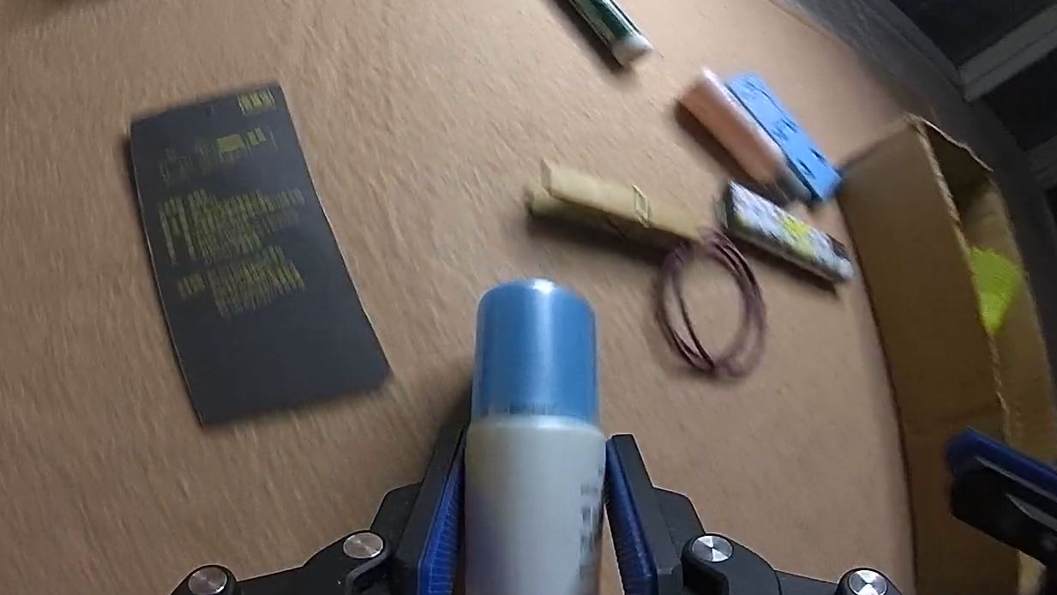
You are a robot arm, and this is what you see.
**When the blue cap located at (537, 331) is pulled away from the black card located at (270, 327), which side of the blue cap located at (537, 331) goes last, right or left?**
left

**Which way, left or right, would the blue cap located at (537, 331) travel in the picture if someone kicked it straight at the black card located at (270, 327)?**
left

